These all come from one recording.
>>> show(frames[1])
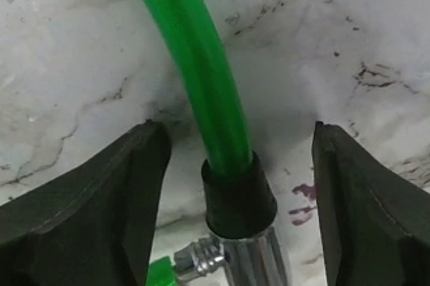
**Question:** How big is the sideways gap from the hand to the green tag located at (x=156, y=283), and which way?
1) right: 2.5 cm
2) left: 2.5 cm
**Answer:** 2) left: 2.5 cm

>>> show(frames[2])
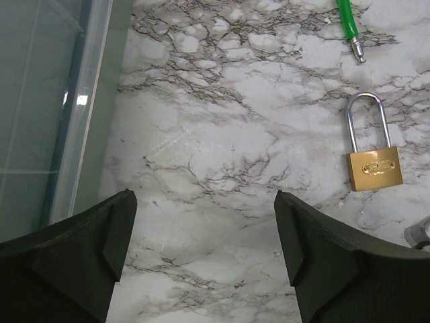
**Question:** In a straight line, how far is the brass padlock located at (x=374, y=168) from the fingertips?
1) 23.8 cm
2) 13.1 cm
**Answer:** 1) 23.8 cm

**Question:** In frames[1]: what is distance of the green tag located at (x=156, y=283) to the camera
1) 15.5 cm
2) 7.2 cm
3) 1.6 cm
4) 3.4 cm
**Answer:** 1) 15.5 cm

